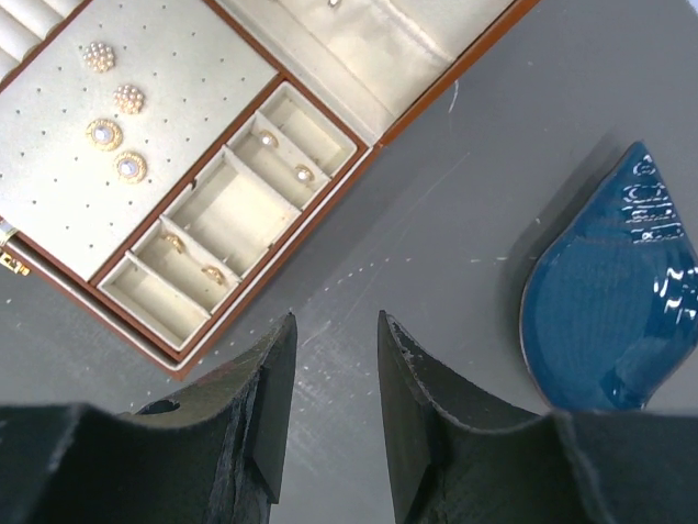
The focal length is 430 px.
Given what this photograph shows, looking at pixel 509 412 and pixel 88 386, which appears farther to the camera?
pixel 88 386

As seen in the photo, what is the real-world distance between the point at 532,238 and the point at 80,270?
11.96 inches

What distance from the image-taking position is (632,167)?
31.6 centimetres

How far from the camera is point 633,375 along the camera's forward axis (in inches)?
13.02

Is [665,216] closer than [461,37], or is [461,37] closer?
[461,37]

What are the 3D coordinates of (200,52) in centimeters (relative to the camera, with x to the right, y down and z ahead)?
(-7.8, -11.0, 22.5)

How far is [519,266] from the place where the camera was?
0.332 m

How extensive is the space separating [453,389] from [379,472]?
266 mm

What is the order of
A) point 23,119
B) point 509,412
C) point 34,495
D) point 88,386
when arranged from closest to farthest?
point 34,495
point 509,412
point 23,119
point 88,386

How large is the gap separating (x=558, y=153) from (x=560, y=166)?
1.0 centimetres

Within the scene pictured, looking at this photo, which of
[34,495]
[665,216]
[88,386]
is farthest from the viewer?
[665,216]

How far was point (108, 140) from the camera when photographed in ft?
0.707

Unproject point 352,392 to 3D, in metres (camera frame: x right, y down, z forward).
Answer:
(0.003, 0.095, 0.311)

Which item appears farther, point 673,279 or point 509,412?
point 673,279

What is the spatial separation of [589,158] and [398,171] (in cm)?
16.0

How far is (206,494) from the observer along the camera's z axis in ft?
0.184

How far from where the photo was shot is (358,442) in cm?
31.3

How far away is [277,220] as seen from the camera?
0.246 m

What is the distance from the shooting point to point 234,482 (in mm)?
61

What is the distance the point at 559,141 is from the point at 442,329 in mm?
173

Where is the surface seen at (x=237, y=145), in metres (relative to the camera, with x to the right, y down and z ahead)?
(-0.061, -0.064, 0.237)

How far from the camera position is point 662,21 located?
0.351 m

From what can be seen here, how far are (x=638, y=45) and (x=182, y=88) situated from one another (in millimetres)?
354
